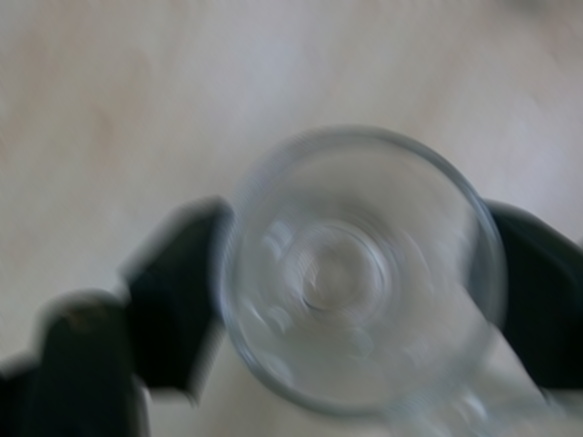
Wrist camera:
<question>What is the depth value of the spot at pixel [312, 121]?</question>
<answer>22.9 cm</answer>
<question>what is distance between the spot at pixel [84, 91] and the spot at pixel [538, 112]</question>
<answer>26.8 cm</answer>
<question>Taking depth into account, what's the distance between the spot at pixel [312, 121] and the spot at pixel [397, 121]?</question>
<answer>4.9 cm</answer>
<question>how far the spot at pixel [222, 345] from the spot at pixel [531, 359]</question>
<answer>16.6 cm</answer>
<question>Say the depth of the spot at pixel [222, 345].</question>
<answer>21.5 cm</answer>
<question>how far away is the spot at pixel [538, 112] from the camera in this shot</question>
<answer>21.6 cm</answer>
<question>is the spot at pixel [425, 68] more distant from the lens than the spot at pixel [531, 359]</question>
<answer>Yes</answer>
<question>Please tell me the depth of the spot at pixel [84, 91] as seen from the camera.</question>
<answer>24.7 cm</answer>
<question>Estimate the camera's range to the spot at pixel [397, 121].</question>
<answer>22.3 cm</answer>
